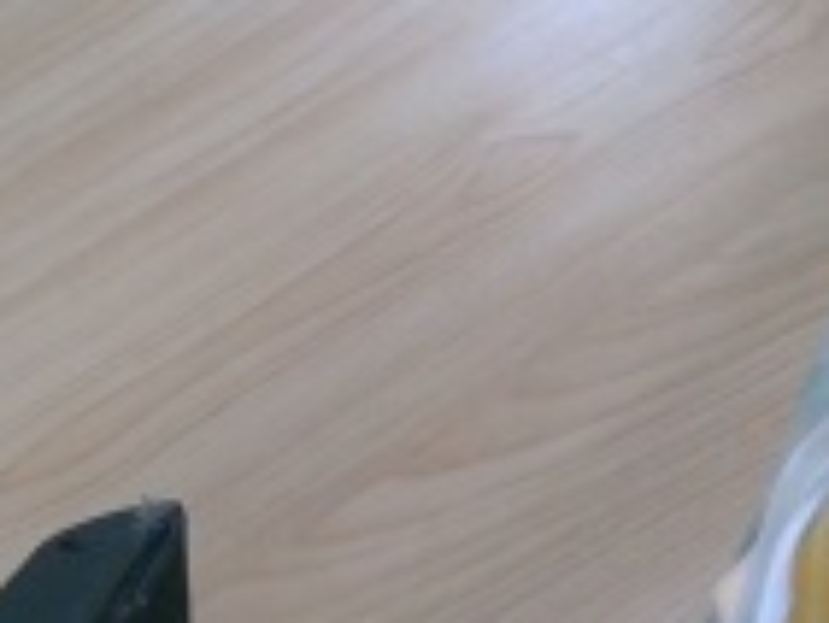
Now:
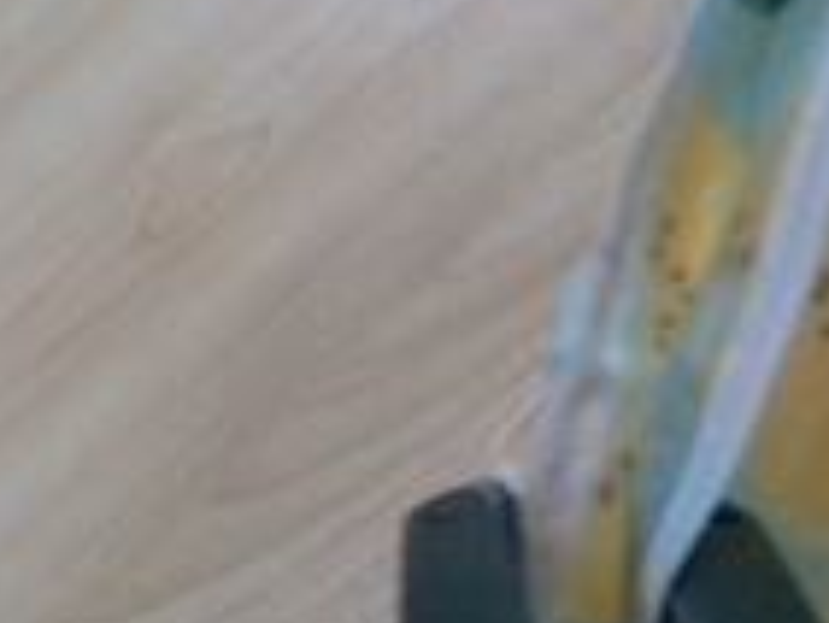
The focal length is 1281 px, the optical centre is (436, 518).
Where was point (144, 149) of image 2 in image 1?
[470, 138]
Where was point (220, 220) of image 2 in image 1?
[532, 195]
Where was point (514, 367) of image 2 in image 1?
[773, 327]
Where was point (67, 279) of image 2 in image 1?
[399, 223]
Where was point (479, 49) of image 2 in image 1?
[755, 100]
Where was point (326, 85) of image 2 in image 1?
[626, 110]
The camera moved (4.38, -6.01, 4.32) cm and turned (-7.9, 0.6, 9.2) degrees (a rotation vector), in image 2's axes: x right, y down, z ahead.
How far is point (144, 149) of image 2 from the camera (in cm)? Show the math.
Match in image 1: (470, 138)
Lens distortion: small
Without the rotation = (470, 138) rotated by (7.9, -0.6, -9.2) degrees = (379, -62)
Disparity in x = 379 - 144 = 235 px
Pixels from centre = 379 - 436 = -57 px
Depth = (focal length × move right - pixels from centre × move ahead) / disparity = (1281 × 4.38 - (-57) × 4.32) / 235 = (5610.78 - (-246.24)) / 235 = 5857.02 / 235 = 24.9 cm
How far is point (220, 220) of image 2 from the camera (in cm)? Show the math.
Match in image 1: (532, 195)
Lens distortion: small
Without the rotation = (532, 195) rotated by (7.9, -0.6, -9.2) degrees = (453, -11)
Disparity in x = 453 - 220 = 233 px
Pixels from centre = 453 - 436 = 17 px
Depth = (focal length × move right - pixels from centre × move ahead) / disparity = (1281 × 4.38 - 17 × 4.32) / 233 = (5610.78 - 73.44) / 233 = 5537.34 / 233 = 23.8 cm
